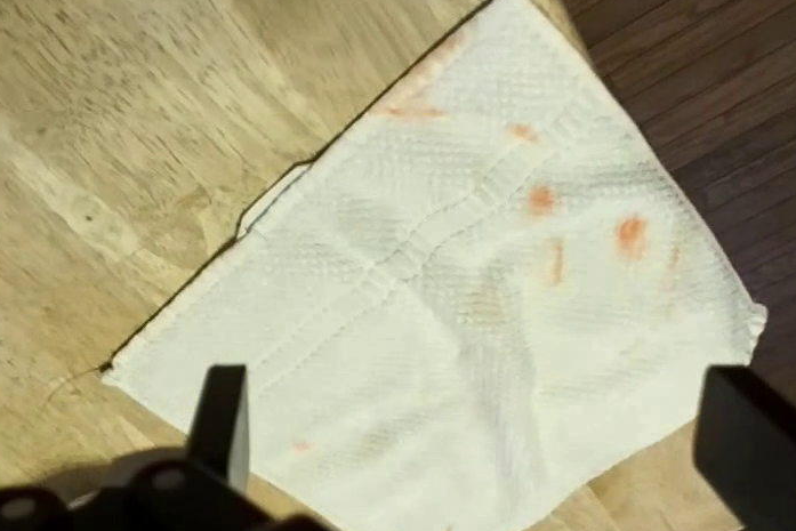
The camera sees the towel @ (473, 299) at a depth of 42.2 cm.
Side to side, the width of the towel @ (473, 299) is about 27.5 cm.
